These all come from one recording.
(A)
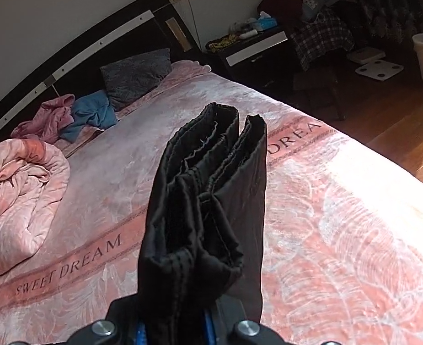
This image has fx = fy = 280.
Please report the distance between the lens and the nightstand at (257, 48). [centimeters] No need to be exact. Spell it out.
One hundred sixty-seven centimetres
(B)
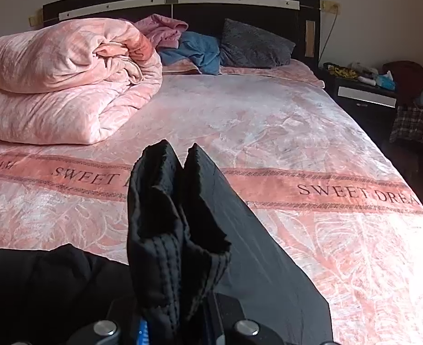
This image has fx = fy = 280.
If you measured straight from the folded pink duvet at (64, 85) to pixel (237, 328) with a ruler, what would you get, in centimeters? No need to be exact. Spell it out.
Eighty-six centimetres
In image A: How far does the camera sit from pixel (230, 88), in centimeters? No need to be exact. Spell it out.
One hundred fifteen centimetres
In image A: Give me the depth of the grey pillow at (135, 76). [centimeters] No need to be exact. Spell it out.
One hundred sixty-two centimetres
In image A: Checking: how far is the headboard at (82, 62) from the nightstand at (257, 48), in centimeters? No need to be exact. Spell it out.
One hundred seventeen centimetres
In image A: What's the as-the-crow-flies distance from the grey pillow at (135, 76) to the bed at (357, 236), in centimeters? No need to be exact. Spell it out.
One hundred fifty-eight centimetres
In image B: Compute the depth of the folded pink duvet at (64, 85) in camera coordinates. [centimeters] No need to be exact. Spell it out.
Seventy-four centimetres
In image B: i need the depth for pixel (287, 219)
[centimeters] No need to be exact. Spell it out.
Fifty-two centimetres
